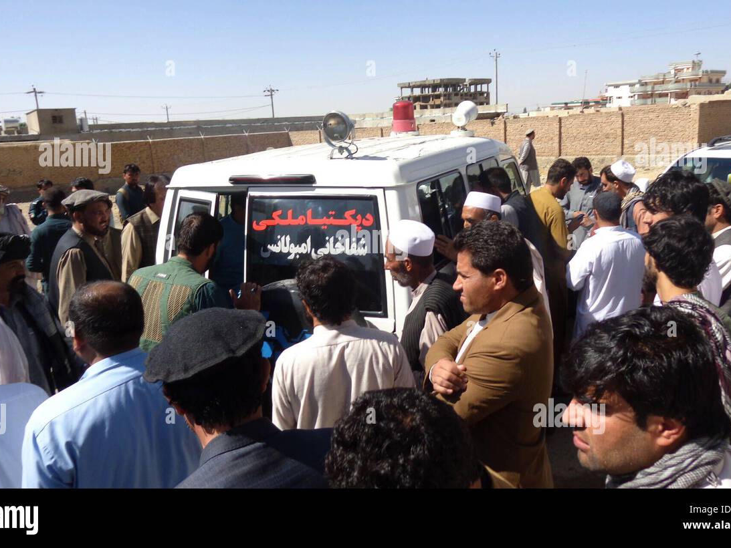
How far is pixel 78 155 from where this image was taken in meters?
25.3

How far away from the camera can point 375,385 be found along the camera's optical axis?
2.46m

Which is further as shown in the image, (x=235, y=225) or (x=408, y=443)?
(x=235, y=225)

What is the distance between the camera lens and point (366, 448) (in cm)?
127

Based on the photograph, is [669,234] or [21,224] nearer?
[669,234]

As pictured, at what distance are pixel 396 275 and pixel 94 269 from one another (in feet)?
8.44

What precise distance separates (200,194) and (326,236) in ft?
3.46

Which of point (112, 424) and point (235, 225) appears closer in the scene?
point (112, 424)

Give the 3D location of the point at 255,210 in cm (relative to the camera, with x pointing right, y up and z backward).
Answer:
(-67, 38, -356)

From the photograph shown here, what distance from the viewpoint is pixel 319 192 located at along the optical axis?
133 inches

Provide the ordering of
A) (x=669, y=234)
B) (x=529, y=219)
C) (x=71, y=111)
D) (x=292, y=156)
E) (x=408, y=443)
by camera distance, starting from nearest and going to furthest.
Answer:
1. (x=408, y=443)
2. (x=669, y=234)
3. (x=292, y=156)
4. (x=529, y=219)
5. (x=71, y=111)

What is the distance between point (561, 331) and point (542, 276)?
139 cm

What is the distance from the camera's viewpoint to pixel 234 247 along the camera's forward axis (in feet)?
13.7

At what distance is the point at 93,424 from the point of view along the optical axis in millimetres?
1991

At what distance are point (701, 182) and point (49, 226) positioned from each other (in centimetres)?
528

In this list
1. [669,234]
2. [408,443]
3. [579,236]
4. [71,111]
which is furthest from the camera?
[71,111]

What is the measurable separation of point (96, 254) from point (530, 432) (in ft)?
11.7

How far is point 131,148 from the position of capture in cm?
2652

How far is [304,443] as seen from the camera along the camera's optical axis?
1.65 meters

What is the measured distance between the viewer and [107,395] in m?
2.06

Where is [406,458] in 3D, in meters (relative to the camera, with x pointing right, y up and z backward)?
(0.09, -0.39, -1.24)

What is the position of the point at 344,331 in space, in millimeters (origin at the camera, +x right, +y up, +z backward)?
(-88, -246, -2509)

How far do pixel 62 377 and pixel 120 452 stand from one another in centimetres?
183
